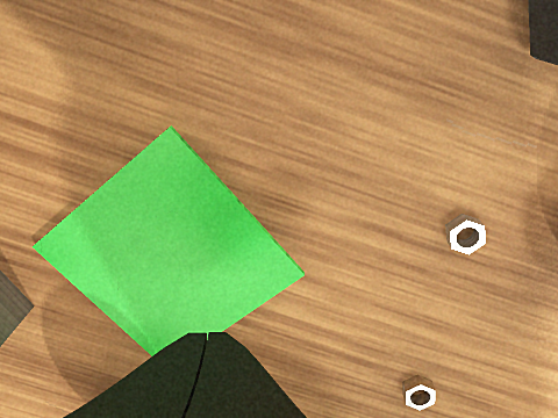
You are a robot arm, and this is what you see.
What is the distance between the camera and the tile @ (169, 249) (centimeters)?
15.5cm
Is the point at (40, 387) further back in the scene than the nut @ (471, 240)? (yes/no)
Yes
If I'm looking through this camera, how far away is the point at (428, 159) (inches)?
5.7in
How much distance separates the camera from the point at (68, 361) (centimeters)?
17.7cm
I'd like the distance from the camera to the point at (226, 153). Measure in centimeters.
14.5cm
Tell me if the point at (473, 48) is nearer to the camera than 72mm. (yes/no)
No
